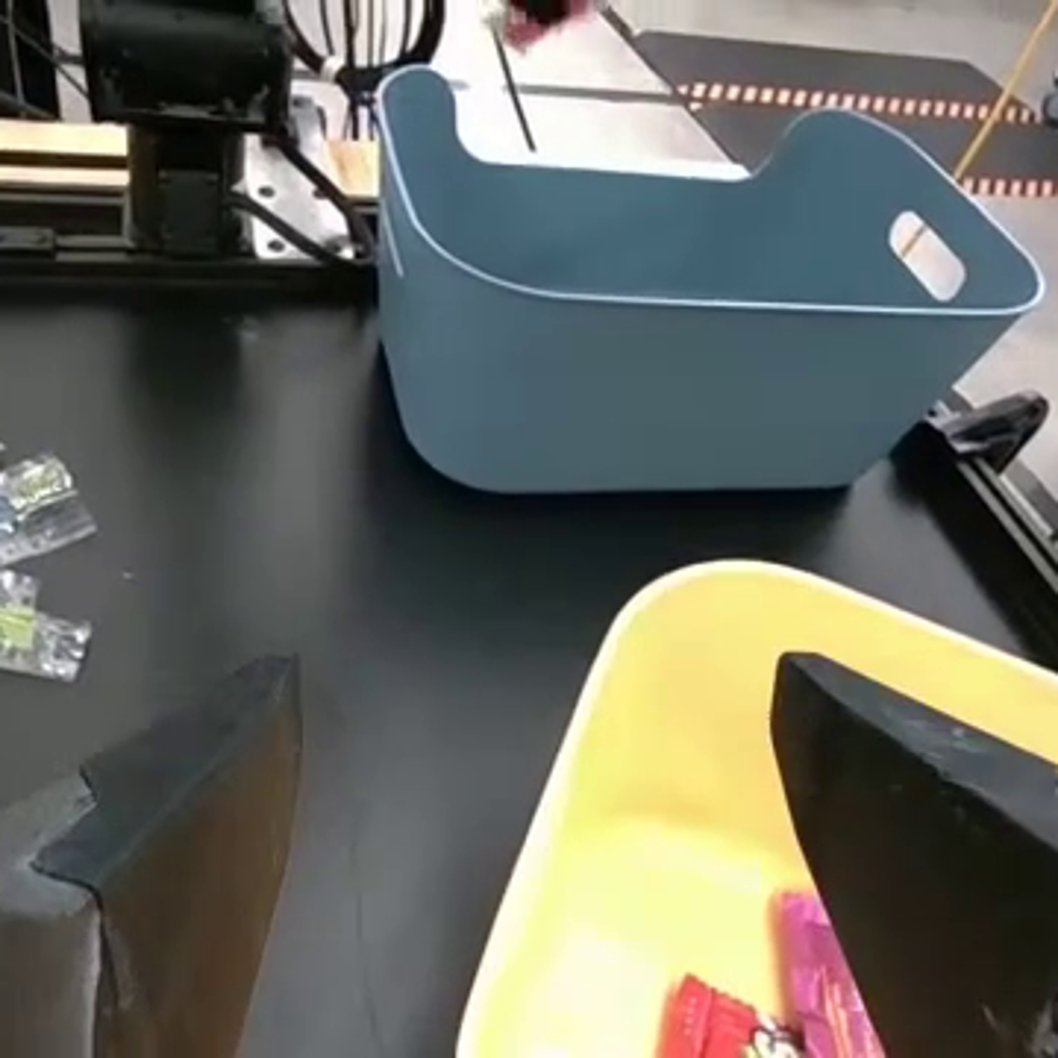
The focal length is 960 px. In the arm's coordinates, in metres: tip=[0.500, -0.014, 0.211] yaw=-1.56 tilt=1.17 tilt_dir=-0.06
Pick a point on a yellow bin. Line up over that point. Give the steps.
Yellow bin: pixel (656, 862)
Going straight down, the gripper lands: below the image
Gap right in the image ~ 0.090 m
Gap up in the image ~ 0.086 m
Image right, in the arm's axes = (cos(yaw), sin(yaw)) = (cos(-1.56), sin(-1.56)) = (0.011, -1.000)
Image up, in the arm's axes = (-sin(yaw), cos(yaw)) = (1.000, 0.011)
Move = gap right * image right + gap up * image up = 0.090 * (0.011, -1.000) + 0.086 * (1.000, 0.011) = (0.087, -0.089) m
Goal = tip + move = (0.500, -0.014) + (0.087, -0.089) = (0.587, -0.103) m
Distance to move = sqrt(0.087**2 + (-0.089)**2) = 0.124 m
Lined up before the move (within 0.02 m)? 0.124 >= 0.02, so no
